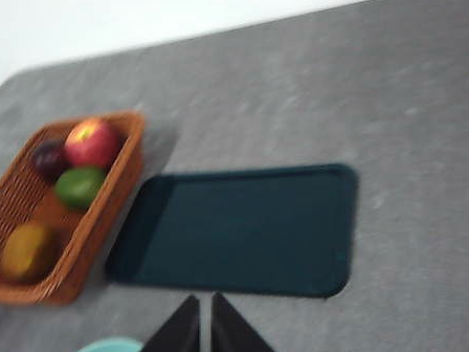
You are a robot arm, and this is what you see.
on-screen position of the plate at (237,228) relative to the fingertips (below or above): Above.
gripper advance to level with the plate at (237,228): 356 mm.
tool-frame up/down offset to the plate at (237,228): 144 mm down.
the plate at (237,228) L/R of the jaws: Right.
